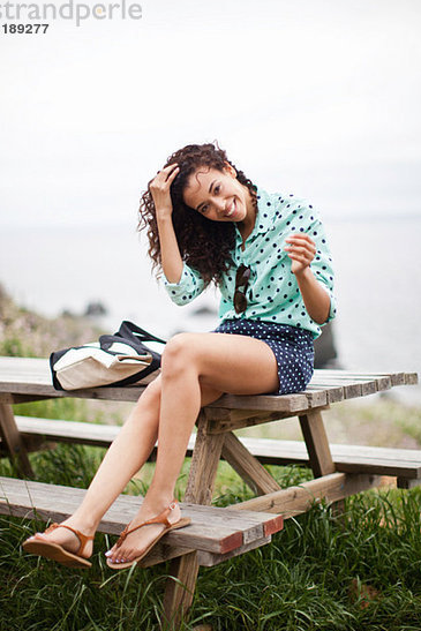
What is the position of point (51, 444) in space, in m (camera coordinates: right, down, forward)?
(-0.84, 0.68, 3.97)

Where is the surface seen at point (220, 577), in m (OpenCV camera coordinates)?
(0.03, 0.87, 2.52)

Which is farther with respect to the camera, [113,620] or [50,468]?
[50,468]

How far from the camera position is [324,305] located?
2.42 meters

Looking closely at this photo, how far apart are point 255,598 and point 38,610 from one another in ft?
2.23

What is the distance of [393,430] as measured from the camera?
6.33 meters

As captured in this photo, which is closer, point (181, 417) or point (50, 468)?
point (181, 417)

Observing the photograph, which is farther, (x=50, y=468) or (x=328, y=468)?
(x=50, y=468)

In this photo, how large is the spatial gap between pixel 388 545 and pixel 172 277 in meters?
1.28

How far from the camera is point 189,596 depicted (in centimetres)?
218

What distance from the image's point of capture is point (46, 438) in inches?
152

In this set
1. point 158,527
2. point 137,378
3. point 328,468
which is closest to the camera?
point 158,527

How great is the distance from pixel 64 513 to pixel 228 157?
1443 mm

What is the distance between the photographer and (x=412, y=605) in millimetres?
2434

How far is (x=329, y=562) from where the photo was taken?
8.70 ft

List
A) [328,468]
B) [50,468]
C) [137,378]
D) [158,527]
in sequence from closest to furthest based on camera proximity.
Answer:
1. [158,527]
2. [137,378]
3. [328,468]
4. [50,468]

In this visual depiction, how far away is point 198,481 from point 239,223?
0.98 metres

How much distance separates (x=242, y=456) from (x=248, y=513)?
0.52 metres

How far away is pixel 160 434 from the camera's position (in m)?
2.18

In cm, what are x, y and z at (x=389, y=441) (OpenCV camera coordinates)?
(147, 103, 623)

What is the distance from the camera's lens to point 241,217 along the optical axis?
2629mm

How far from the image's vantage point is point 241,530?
79.1 inches

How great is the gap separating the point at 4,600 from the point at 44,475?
1386 mm
